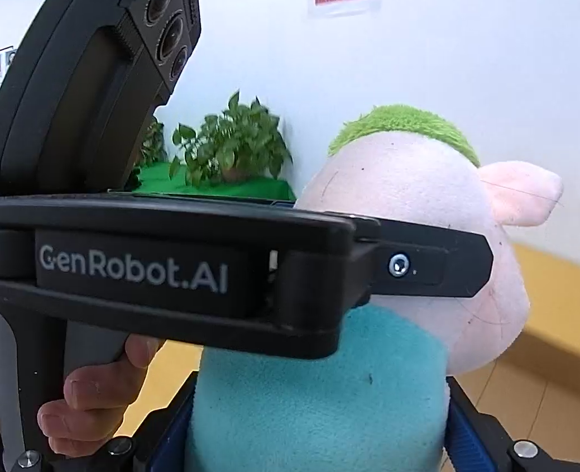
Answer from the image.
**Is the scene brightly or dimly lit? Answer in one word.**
Brightly

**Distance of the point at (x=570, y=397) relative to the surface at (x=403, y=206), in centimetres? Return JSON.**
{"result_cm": 49.7}

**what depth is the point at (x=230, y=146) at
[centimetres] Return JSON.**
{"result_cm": 119.8}

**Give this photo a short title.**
Plush toy behind a black gripper

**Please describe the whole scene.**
A hand holds a black device labelled GenRobot.AI in front of a plush toy with a pale pink head, a green fuzzy top and a teal body. Behind them, leafy green plants sit on a green surface against a pale wall. Part of a tan floor can be seen at the lower right.

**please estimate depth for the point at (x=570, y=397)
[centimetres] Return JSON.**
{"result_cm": 33.3}

